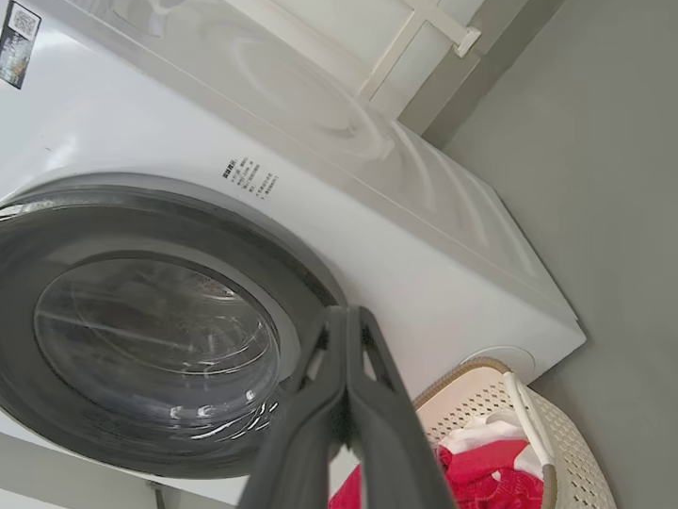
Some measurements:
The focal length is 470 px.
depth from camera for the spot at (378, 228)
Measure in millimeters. 480 mm
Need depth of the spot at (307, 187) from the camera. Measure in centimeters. 45.5 cm
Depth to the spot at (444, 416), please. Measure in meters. 0.620 m
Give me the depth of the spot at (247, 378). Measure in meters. 0.648 m
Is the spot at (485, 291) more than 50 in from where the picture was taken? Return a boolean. false
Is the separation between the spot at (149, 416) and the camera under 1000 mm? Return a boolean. true
